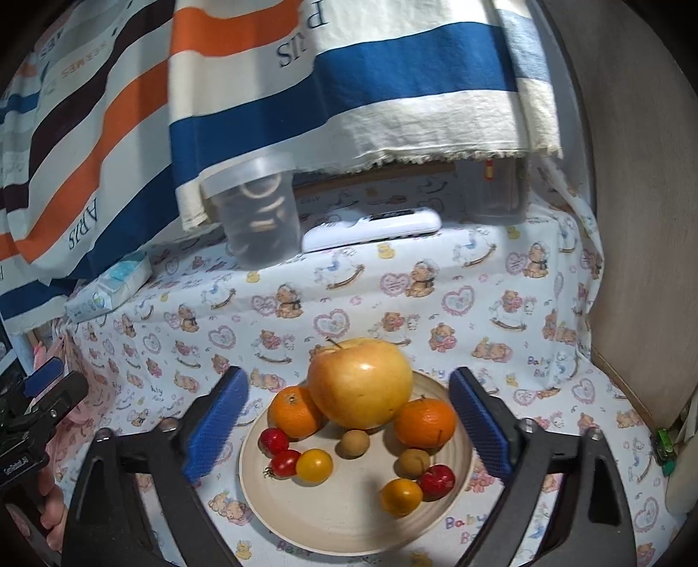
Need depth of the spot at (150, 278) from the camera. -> I'd estimate 367 millimeters.
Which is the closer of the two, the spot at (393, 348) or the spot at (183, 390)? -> Closer: the spot at (393, 348)
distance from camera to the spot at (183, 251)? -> Maybe 384 millimeters.
